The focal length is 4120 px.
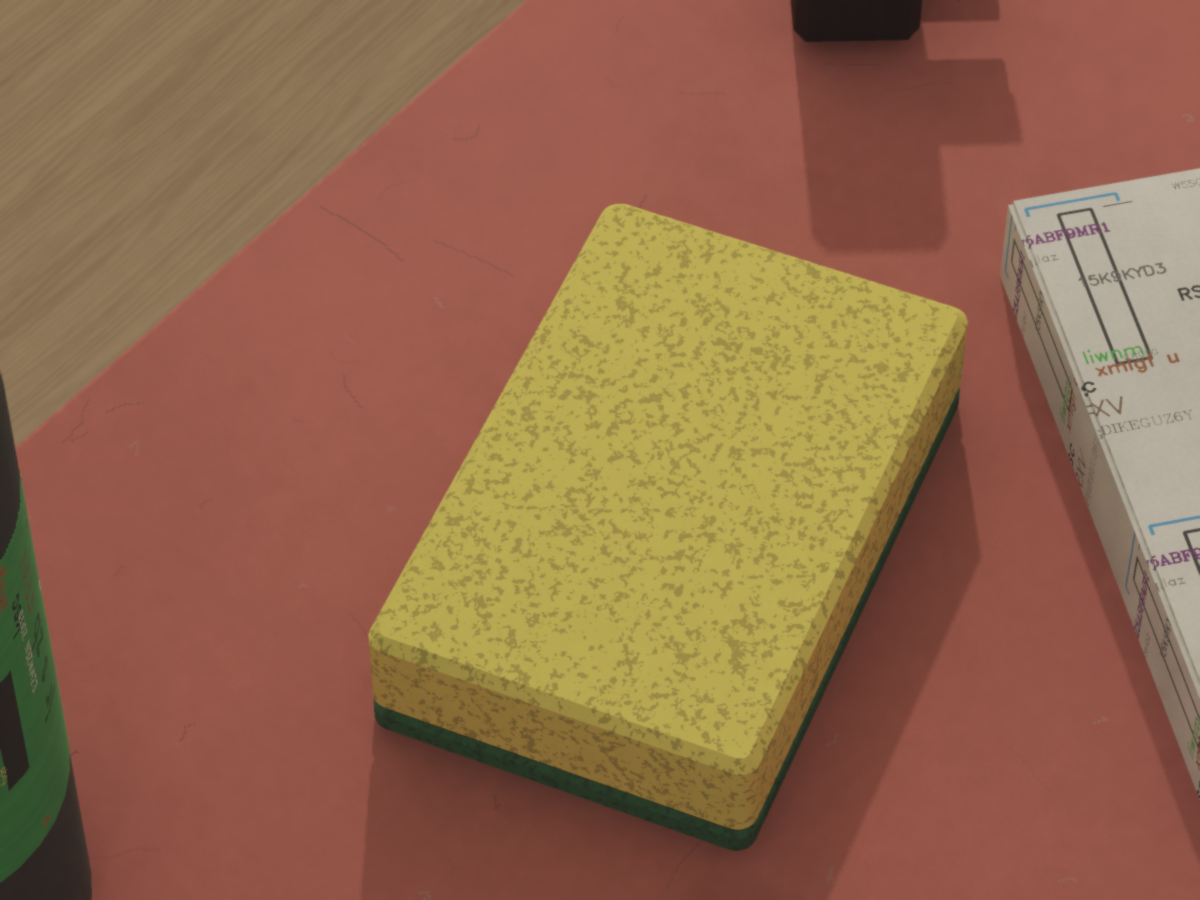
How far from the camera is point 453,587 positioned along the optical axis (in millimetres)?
740

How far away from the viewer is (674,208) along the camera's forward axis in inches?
32.76

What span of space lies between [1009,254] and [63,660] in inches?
7.92

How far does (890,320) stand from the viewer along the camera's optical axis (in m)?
0.778

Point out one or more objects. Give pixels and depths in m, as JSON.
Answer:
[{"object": "sponge", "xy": [670, 525], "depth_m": 0.748}]

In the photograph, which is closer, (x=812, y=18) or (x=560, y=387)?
(x=560, y=387)

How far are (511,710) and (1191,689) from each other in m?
0.122

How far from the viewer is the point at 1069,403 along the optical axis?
2.576 ft

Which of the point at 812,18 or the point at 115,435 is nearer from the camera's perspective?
the point at 115,435

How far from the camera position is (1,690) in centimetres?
65.3

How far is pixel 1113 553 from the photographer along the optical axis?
77.3 centimetres

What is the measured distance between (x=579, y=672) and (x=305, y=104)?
1.379 m

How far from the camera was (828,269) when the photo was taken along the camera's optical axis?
0.786 metres

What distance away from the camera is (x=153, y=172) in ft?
6.738

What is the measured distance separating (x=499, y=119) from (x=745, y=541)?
140 mm

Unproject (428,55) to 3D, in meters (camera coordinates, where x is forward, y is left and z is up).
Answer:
(2.103, 0.087, 0.201)

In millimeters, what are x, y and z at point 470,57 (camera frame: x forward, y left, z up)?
(858, 27, 82)

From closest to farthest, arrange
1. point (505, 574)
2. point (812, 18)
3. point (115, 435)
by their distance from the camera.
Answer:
point (505, 574) → point (115, 435) → point (812, 18)
